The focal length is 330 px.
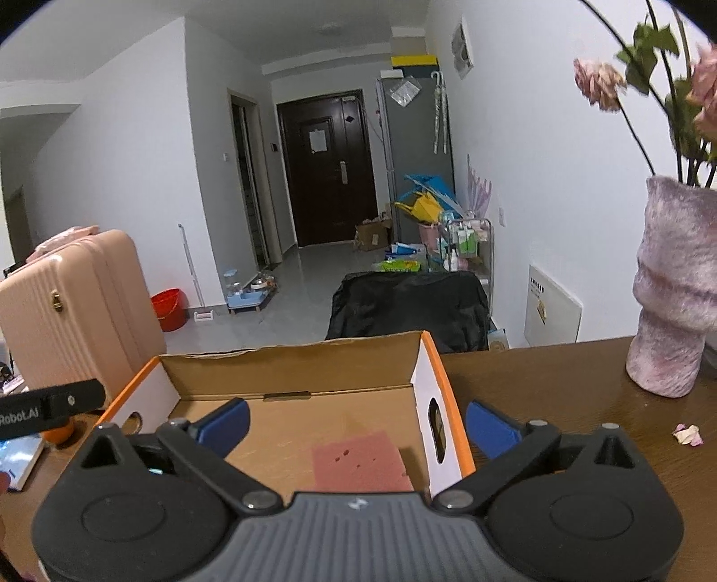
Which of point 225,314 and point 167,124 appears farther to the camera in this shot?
point 225,314

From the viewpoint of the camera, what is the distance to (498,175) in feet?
4.622

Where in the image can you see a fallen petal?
(688, 434)

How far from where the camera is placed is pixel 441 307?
0.999m

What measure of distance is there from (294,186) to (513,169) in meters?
3.588

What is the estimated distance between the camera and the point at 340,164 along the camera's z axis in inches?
159.78

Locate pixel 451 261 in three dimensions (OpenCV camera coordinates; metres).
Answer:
(0.494, -0.335, 1.745)

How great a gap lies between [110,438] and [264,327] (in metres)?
2.407

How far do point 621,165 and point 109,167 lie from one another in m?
3.362

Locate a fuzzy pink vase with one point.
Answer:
(672, 291)

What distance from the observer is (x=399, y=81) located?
2.128 metres

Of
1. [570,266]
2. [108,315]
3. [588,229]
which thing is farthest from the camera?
[570,266]

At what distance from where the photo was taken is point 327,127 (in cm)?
383.1

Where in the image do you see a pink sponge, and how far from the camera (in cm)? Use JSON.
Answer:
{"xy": [359, 461], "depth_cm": 23.7}

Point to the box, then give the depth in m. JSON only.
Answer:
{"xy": [291, 372], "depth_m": 0.359}

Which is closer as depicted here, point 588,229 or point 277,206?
point 588,229

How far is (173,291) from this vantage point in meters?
2.572

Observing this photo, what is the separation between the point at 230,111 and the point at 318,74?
64.95 inches

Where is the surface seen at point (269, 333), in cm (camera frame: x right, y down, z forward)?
(-62.9, 6.9, 227.7)

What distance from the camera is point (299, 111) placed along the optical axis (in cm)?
372.6

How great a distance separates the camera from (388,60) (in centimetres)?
327.5
